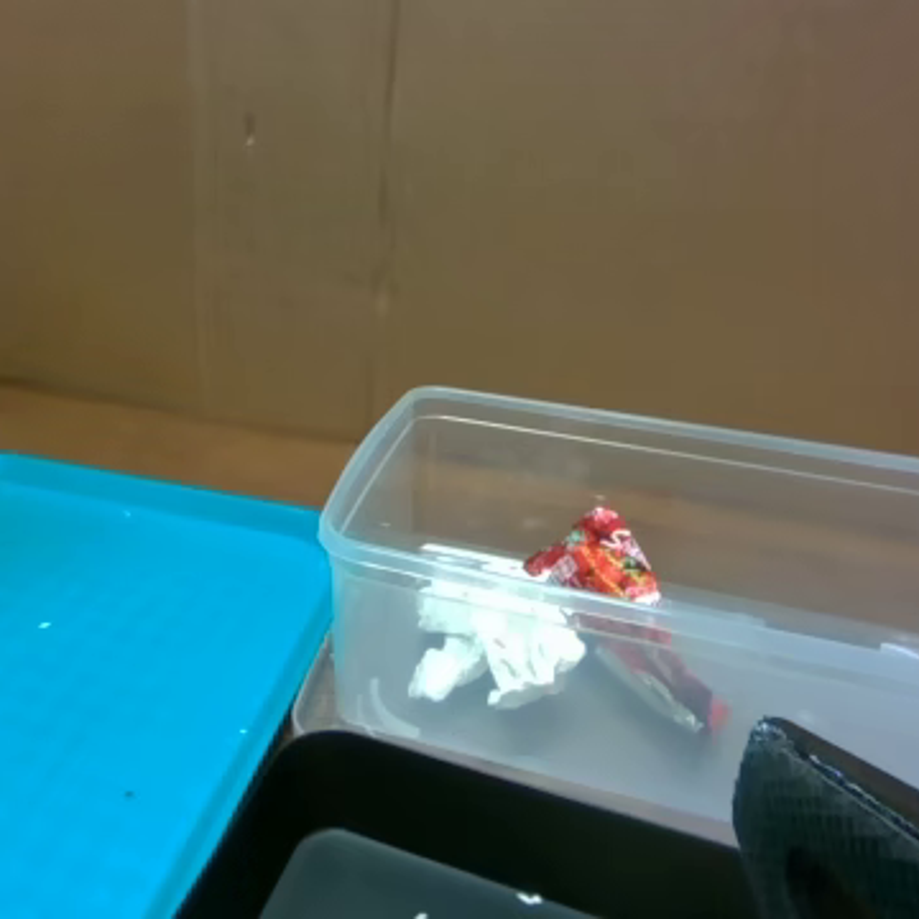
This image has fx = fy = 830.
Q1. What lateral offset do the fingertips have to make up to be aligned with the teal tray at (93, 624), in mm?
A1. 126 millimetres left, more or less.

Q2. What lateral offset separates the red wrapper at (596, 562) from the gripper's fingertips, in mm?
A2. About 129 millimetres right.

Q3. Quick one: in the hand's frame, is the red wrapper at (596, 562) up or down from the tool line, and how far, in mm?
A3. Shift 153 millimetres down.

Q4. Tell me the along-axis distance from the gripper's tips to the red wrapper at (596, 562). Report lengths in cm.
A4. Estimated 28.9 centimetres.

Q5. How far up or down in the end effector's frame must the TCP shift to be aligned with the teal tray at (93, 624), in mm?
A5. It's 180 millimetres down.

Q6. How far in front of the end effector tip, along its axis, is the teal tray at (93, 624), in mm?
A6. 273 millimetres from the fingertips.

